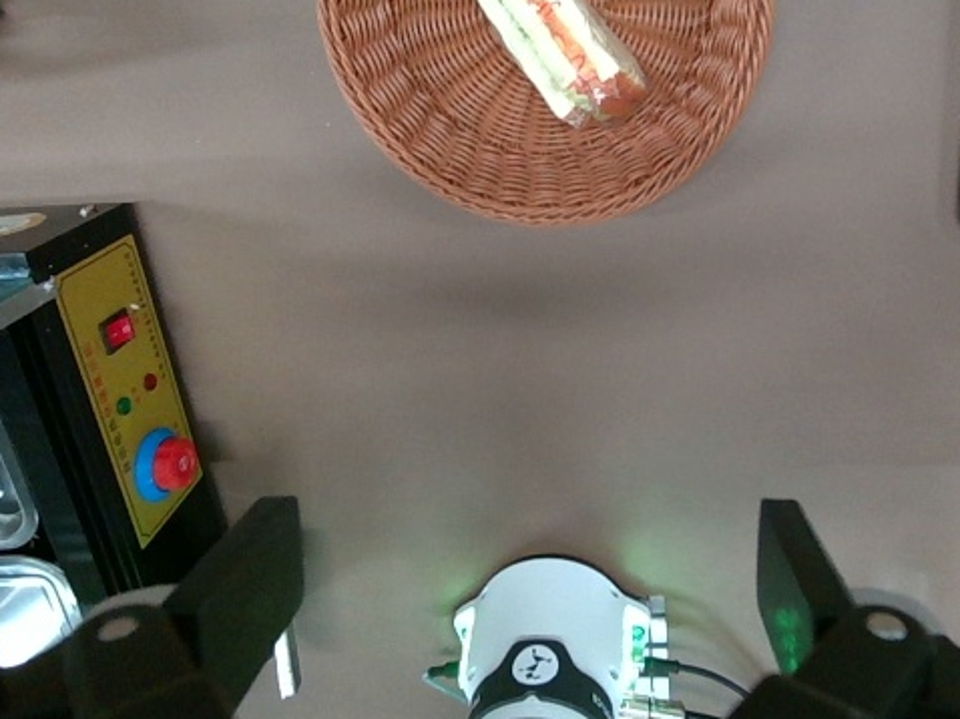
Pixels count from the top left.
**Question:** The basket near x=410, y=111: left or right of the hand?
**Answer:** Left

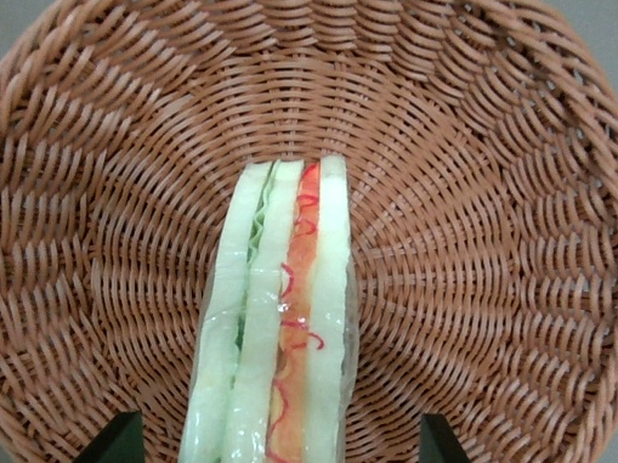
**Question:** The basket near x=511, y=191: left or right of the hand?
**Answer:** Right

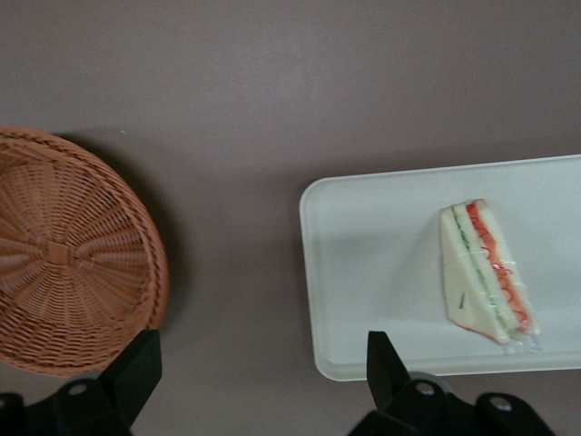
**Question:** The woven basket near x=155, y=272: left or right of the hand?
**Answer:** Left

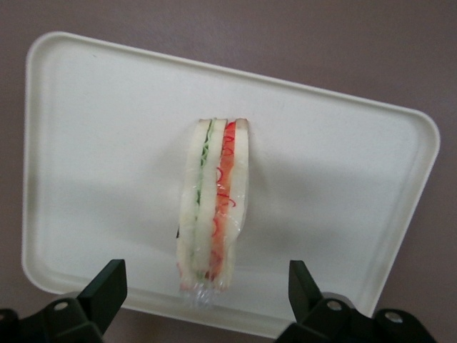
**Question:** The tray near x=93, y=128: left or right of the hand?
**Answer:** Left

